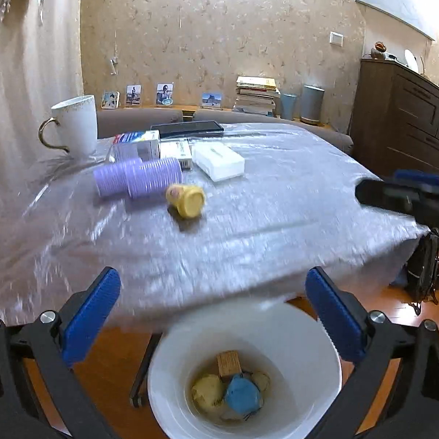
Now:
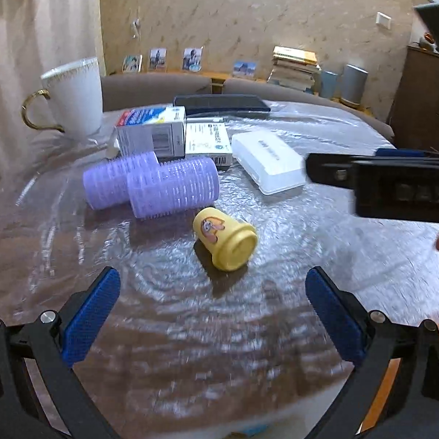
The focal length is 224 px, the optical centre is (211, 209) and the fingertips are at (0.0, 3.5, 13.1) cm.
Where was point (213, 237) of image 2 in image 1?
[177, 195]
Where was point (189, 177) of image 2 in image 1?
[163, 169]
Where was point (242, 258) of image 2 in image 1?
[196, 207]
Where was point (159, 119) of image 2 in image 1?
[141, 138]
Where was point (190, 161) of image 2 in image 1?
[163, 160]
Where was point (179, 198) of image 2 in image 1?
[157, 182]
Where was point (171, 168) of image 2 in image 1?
[152, 164]
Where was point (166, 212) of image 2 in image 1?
[149, 191]
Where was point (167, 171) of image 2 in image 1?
[150, 166]
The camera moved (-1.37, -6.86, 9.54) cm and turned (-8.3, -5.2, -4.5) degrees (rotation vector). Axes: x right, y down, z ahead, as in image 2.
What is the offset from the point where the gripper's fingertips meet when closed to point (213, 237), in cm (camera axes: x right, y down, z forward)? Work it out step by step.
Match in image 1: (177, 195)
Lens distortion: small
Corrected for the turn = (177, 195) rotated by (8.3, 5.2, 4.5) degrees = (200, 160)
Shift in y = 160 − 237 = -77 px
Pixels from centre = 160 − 209 = -49 px
Depth = (focal length × move down − pixels from centre × move ahead) / shift = (224 × (-6.86) − (-49) × 9.54) / (-77) = (-1536.64 − (-467.46)) / (-77) = -1069.18 / (-77) = 13.9 cm
Right of the camera = (x − centre x) × depth / focal length = (213 − 211) × 13.9 / 224 = 0.1 cm
Down from the camera = (y − centre y) × depth / focal length = (237 − 209) × 13.9 / 224 = 1.7 cm
Offset = (right, down, depth) − fingertips = (0.1, 1.7, 13.9) − (0.0, 3.5, 13.1) = (0.1, -1.8, 0.8) cm
Would closing now pinch that exact spot? maybe
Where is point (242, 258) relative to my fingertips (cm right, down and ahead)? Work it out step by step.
Match in image 1: (196, 207)
Lens distortion: small
Corrected for the turn = (196, 207) rotated by (8.3, 5.2, 4.5) degrees = (218, 174)
Shift in y = 174 − 258 = -84 px
Pixels from centre = 174 − 209 = -35 px
Depth = (focal length × move down − pixels from centre × move ahead) / shift = (224 × (-6.86) − (-35) × 9.54) / (-84) = (-1536.64 − (-333.9)) / (-84) = -1202.74 / (-84) = 14.3 cm
Right of the camera = (x − centre x) × depth / focal length = (242 − 211) × 14.3 / 224 = 2.0 cm
Down from the camera = (y − centre y) × depth / focal length = (258 − 209) × 14.3 / 224 = 3.1 cm
Offset = (right, down, depth) − fingertips = (2.0, 3.1, 14.3) − (0.0, 3.5, 13.1) = (2.0, -0.4, 1.2) cm
Would closing now pinch that exact spot? maybe
